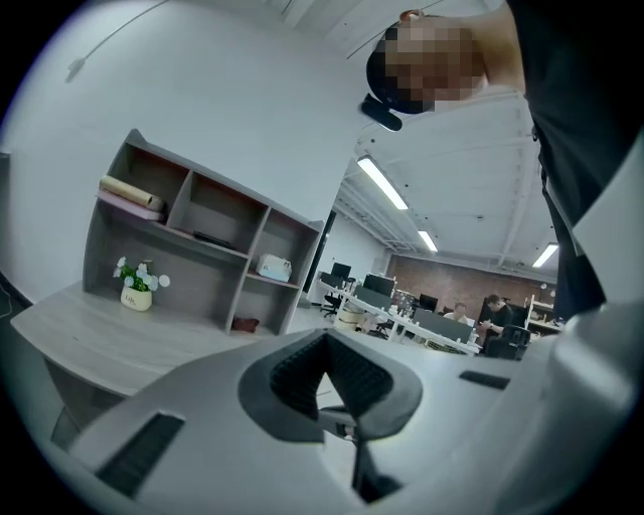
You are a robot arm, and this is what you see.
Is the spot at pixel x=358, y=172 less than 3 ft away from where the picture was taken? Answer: no
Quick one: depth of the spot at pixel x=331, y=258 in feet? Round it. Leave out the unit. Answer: 13
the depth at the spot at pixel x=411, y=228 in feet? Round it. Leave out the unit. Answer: 12
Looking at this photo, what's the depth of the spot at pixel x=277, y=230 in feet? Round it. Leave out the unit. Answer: 2
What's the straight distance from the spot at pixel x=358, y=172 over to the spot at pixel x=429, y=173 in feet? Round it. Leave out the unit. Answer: 4
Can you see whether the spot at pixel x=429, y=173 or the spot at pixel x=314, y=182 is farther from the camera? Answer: spot at pixel x=429, y=173
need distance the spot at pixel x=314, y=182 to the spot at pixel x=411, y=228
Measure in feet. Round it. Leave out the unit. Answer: 12
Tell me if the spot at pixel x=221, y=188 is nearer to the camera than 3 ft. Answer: yes
